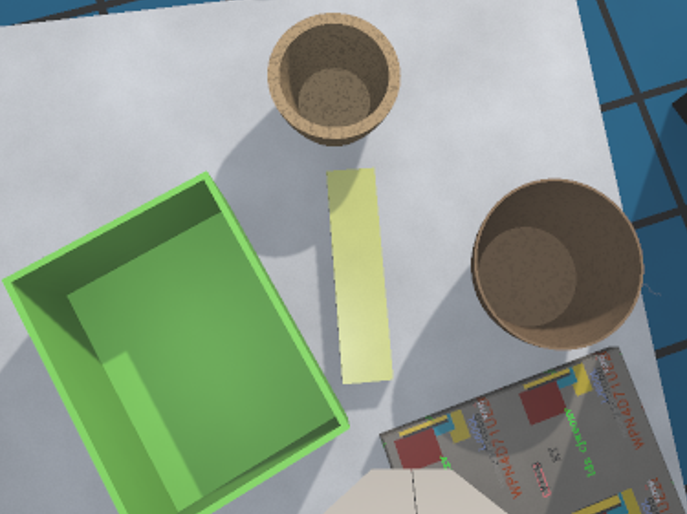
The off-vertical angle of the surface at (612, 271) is 11 deg.
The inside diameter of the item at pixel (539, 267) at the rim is 61 millimetres.
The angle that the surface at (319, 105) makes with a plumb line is 90 deg.
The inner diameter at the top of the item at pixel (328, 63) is 43 millimetres.
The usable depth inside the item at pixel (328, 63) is 34 millimetres.
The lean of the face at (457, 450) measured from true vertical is 90 deg.
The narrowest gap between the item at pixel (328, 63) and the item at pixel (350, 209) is 10 millimetres.
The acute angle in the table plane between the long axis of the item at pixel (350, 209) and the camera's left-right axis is 85 deg.
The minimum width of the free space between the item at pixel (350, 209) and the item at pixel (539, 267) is 36 millimetres.
